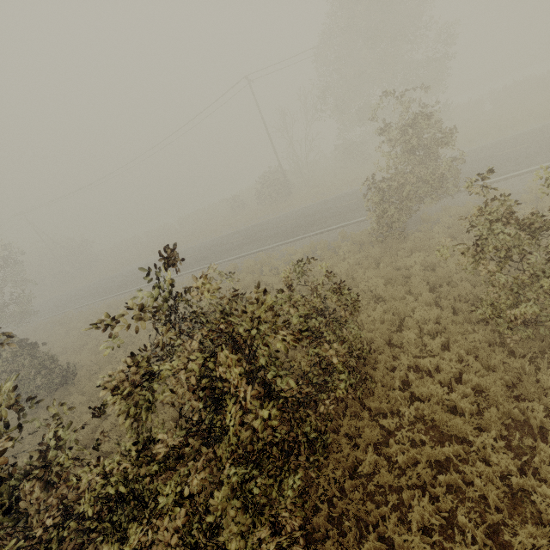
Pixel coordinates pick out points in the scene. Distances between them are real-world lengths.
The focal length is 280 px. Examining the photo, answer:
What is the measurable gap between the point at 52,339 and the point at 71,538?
2230 centimetres

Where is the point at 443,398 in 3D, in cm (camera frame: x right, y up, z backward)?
(396, -290, -648)

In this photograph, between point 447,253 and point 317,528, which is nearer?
point 317,528

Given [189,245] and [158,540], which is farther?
[189,245]

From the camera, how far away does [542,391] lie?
18.8ft

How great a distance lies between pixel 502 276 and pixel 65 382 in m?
17.9

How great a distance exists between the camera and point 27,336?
25812 mm

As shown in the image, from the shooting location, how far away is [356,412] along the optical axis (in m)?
7.28

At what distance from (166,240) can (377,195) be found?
3354 cm

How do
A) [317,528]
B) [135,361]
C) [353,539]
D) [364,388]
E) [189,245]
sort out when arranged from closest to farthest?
[135,361] → [353,539] → [317,528] → [364,388] → [189,245]

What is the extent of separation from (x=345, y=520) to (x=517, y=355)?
5599 millimetres

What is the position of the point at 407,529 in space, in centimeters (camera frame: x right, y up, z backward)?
(244, -468, -505)

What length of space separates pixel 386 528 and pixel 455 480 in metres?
1.62

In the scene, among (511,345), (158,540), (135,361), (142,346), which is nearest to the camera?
(158,540)

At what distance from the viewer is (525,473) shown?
16.6 ft

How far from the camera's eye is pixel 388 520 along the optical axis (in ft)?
17.3

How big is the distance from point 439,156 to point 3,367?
21502 mm

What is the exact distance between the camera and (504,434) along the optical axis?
17.4 ft

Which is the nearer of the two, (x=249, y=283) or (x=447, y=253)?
(x=447, y=253)

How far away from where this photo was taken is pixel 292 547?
2.92m

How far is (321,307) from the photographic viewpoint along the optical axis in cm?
588
